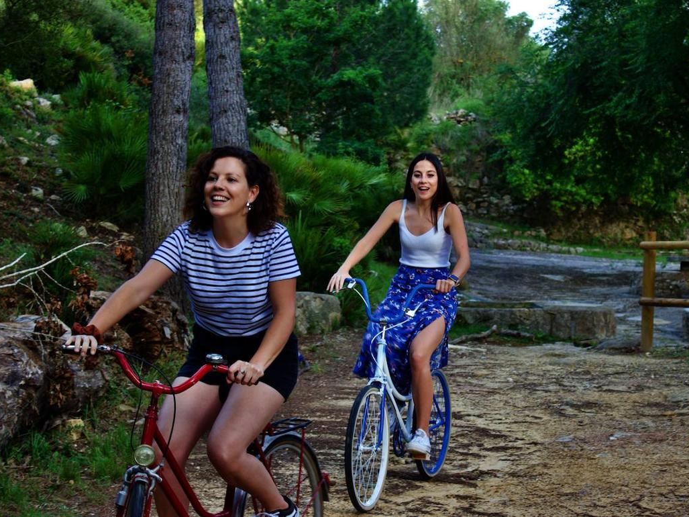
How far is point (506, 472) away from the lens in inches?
211

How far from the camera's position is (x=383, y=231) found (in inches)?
209

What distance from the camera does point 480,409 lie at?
7325 mm

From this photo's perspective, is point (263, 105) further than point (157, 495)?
Yes

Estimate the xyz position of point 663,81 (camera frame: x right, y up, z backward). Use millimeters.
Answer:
(6958, 3860, -19721)

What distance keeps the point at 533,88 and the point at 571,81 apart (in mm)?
2566

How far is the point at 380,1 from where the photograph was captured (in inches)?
1102

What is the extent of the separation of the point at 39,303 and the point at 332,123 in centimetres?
1790

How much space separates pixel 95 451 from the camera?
5300 mm

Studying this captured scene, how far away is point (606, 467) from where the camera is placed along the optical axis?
5.36 metres

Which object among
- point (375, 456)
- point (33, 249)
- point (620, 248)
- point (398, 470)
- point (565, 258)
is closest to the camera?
point (375, 456)

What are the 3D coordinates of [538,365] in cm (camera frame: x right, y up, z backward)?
(207, -114, -966)

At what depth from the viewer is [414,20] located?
28.2 metres

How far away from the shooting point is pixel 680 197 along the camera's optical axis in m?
35.3

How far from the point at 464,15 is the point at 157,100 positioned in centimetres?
3880

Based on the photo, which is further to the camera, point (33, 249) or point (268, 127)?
point (268, 127)

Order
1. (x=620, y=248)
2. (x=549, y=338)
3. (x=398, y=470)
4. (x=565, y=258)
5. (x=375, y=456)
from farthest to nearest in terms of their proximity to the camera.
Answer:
(x=620, y=248)
(x=565, y=258)
(x=549, y=338)
(x=398, y=470)
(x=375, y=456)

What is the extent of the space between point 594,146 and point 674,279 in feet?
22.2

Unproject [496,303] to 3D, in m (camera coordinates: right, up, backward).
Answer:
(2.21, -0.65, -13.13)

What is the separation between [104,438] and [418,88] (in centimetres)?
2437

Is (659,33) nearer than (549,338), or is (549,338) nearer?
(549,338)

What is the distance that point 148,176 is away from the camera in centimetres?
926

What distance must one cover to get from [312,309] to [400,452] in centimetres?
604
